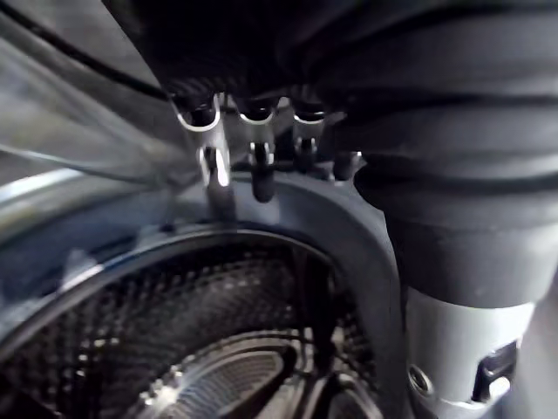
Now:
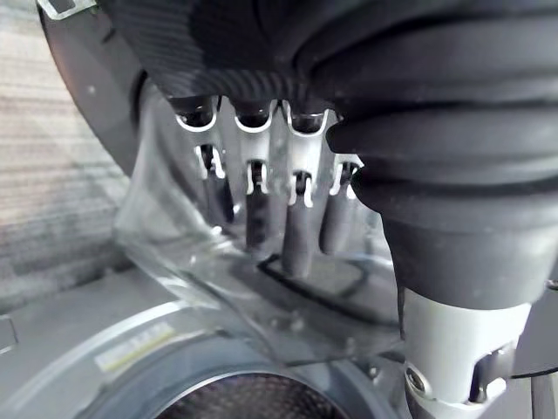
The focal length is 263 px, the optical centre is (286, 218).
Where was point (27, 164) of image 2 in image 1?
out of view
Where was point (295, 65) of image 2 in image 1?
on the gripper
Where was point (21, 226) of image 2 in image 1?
out of view
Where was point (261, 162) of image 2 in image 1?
moved
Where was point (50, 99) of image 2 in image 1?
out of view
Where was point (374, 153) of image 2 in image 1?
on the gripper
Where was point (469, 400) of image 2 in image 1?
on the gripper
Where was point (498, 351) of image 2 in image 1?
on the gripper
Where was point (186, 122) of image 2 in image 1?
on the gripper
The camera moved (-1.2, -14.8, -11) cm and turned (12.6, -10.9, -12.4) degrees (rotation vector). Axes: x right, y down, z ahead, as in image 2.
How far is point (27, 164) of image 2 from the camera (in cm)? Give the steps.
In image 1: out of view, so can't triangulate
Depth by eye ≈ 43.9 cm
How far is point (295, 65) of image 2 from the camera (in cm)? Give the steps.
In image 1: it moves with the camera, so can't triangulate
Depth by eye ≈ 6.6 cm
